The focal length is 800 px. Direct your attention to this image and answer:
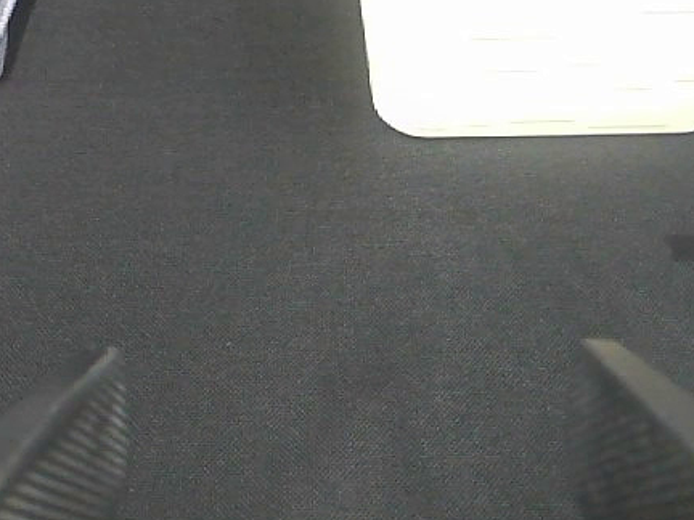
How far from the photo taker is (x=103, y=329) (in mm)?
401

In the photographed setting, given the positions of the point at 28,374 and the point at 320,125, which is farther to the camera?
the point at 320,125

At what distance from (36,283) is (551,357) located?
0.860ft

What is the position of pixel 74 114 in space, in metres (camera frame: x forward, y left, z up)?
(0.483, 0.165, 0.088)

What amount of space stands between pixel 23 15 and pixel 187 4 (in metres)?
0.108

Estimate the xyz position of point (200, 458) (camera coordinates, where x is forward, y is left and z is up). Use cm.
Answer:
(36.7, 6.5, -8.7)

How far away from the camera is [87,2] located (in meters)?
0.544

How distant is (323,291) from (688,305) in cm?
18.9

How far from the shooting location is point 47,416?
9.5 cm

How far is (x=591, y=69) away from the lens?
0.429m

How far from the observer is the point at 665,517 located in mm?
94

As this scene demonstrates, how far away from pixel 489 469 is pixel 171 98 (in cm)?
28.8

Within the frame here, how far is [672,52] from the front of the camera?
41.8cm

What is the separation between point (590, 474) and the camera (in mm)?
115

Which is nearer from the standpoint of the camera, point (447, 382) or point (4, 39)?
point (447, 382)

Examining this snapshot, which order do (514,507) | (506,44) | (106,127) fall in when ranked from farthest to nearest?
(106,127) → (506,44) → (514,507)

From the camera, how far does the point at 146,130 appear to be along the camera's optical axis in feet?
1.567

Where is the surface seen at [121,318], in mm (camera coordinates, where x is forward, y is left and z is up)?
(405, 112, -29)

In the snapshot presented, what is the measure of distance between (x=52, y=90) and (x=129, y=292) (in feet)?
0.533

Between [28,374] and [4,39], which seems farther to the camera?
[4,39]

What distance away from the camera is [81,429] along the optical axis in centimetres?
10.2

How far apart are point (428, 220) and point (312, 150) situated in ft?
0.274

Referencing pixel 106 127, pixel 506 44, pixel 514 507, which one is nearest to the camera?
pixel 514 507
